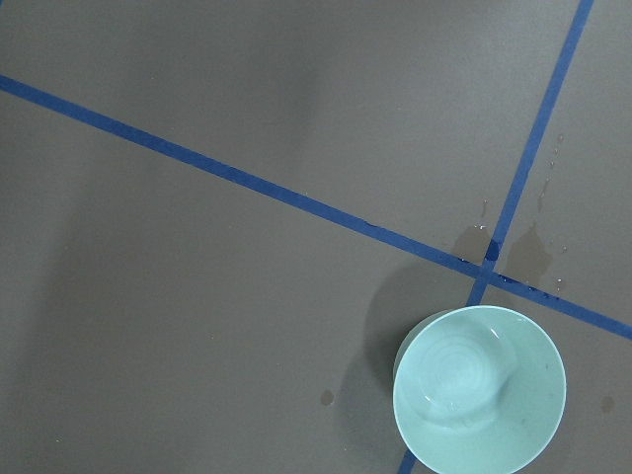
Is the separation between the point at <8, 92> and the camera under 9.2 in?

No

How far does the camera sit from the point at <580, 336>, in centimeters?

Approx. 35.5 cm

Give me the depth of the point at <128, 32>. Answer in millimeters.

Approx. 324 mm

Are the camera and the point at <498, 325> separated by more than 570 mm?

No

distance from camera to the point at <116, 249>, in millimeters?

Approx. 330 mm

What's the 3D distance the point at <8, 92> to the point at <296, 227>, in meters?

Approx. 0.224 m

